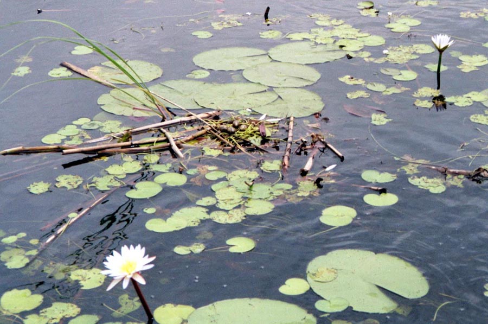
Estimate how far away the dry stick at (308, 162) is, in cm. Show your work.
Endpoints: (317, 147), (301, 176)
Actual size ~ 25.2 cm
Size in the image = sqrt((317 - 301)**2 + (176 - 147)**2) = 33 px
Focal length ~ 530 px
Distance from the camera = focal length * actual size / size in the image = 530 * 25.2 / 33 = 404.7 cm
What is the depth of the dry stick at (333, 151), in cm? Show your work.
Endpoints: (321, 138), (344, 160)
Actual size ~ 25.2 cm
Size in the image = sqrt((344 - 321)**2 + (160 - 138)**2) = 32 px
Distance from the camera = focal length * actual size / size in the image = 530 * 25.2 / 32 = 417.4 cm
